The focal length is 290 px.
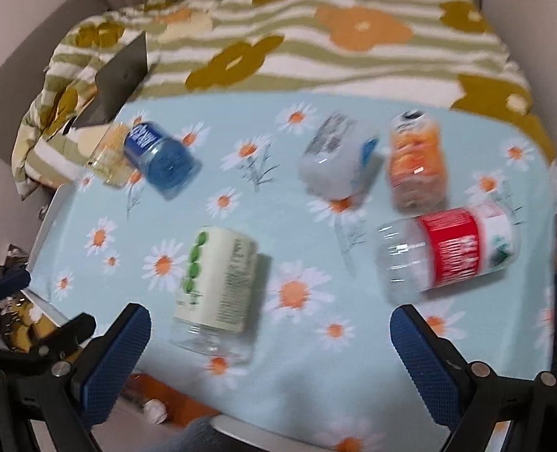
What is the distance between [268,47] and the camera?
68.5 centimetres

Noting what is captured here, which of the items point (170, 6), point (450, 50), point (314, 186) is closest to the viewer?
point (314, 186)

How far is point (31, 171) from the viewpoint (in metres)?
0.89

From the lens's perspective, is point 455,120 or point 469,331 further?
point 455,120

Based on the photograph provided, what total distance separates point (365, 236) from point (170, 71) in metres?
0.89

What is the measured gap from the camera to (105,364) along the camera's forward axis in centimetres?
7.1

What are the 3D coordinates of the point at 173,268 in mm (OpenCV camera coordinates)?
(-118, 48, 307)

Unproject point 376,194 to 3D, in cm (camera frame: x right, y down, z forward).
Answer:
(10.2, -3.2, 28.5)

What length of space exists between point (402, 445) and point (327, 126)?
308 millimetres

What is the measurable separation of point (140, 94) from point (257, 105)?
67.6 centimetres

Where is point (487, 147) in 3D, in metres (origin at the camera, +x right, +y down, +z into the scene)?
(0.257, -0.096, 0.274)

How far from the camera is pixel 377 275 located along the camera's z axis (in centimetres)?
25.4

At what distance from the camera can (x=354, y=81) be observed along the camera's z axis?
51.3cm

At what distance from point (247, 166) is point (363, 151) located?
143 millimetres

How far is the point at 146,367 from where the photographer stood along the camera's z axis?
263mm

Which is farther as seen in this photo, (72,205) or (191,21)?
(191,21)

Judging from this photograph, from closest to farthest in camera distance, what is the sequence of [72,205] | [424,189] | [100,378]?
[100,378] < [424,189] < [72,205]

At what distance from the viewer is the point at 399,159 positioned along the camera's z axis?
0.24 metres

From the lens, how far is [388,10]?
692 mm

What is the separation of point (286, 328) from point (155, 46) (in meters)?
1.13

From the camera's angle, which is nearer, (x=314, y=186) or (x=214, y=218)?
(x=314, y=186)

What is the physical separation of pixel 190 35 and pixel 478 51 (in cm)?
96.9

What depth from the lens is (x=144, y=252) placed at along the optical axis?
0.33m
